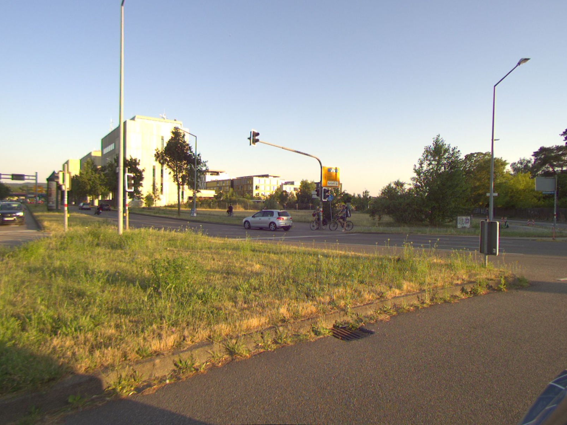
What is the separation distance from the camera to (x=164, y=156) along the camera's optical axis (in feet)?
147

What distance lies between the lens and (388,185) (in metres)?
31.7

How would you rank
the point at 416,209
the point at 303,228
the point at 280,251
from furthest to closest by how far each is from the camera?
the point at 416,209 → the point at 303,228 → the point at 280,251

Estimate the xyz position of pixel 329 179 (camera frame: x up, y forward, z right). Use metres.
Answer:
(2.36, 26.45, 3.46)

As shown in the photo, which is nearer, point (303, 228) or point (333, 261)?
point (333, 261)

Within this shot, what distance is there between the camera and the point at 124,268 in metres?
7.10

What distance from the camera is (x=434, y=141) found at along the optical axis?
31047mm

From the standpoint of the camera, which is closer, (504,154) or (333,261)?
(333,261)

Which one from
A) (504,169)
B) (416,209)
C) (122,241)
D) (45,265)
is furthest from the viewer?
(504,169)

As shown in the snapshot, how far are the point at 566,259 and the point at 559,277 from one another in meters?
3.98

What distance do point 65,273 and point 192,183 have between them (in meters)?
42.2

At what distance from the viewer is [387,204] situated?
31.2 meters

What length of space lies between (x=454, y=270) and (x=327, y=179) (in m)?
19.3

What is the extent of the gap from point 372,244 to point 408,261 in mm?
7160

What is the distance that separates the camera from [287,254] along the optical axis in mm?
9393

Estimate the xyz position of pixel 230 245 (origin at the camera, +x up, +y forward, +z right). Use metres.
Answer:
(-0.99, 10.91, -1.64)

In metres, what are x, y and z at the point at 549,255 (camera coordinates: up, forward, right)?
(-1.40, 12.00, 8.96)

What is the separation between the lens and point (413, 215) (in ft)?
107

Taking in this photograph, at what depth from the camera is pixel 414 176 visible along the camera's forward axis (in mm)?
32332

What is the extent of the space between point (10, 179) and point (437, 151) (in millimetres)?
79643

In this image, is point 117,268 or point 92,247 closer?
point 117,268

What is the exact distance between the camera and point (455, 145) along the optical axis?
30.3 m

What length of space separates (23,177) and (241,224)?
6519 centimetres
